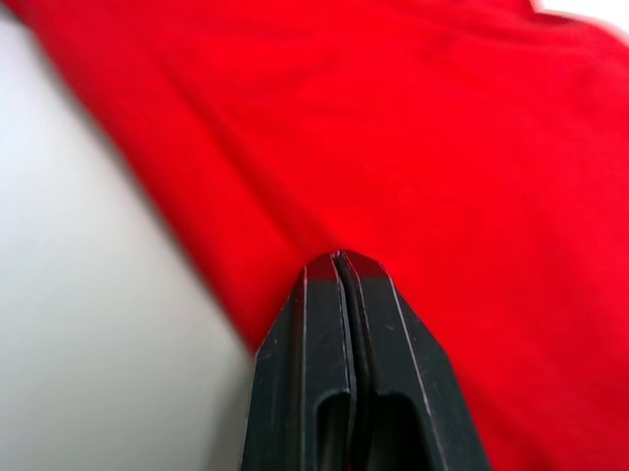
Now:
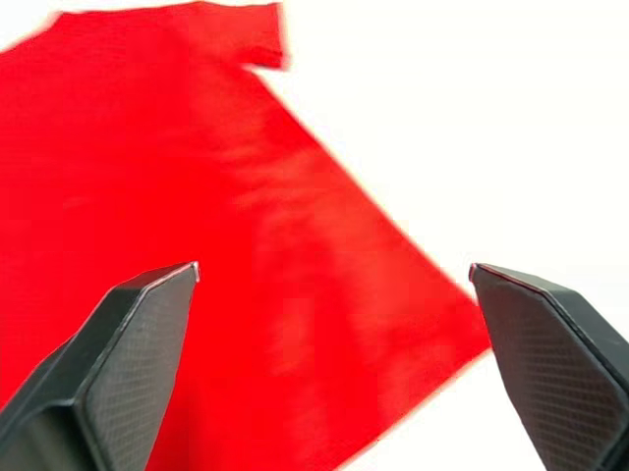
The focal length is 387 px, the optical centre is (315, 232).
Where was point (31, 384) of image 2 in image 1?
on the gripper
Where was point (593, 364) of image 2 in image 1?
on the gripper
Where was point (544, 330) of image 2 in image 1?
on the gripper
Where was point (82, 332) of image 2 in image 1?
on the gripper
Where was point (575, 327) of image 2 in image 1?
on the gripper
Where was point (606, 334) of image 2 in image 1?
on the gripper
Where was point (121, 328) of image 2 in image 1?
on the gripper
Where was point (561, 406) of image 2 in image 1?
on the gripper
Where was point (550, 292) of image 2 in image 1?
on the gripper
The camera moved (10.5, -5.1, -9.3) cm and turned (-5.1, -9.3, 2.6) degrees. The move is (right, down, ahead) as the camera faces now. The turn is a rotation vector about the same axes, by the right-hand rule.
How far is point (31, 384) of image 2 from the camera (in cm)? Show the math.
Same point in image 1: it moves with the camera, so can't triangulate
Depth by eye ≈ 5.7 cm
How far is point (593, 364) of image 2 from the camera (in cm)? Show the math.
Same point in image 1: it moves with the camera, so can't triangulate
Depth by eye ≈ 5.9 cm
